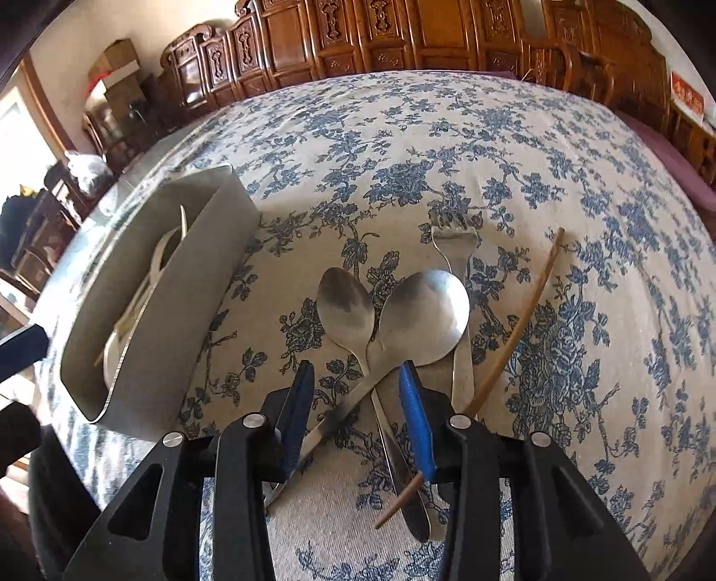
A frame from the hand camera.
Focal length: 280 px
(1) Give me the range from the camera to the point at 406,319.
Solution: roughly 5.5 in
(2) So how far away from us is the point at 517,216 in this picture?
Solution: roughly 6.5 in
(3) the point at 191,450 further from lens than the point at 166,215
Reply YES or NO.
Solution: NO
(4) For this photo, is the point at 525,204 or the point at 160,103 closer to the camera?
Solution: the point at 525,204
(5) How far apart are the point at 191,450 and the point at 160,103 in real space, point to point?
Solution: roughly 86.3 in
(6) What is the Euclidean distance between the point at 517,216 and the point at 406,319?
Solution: roughly 4.6 in
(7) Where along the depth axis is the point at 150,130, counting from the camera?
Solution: roughly 44.6 in
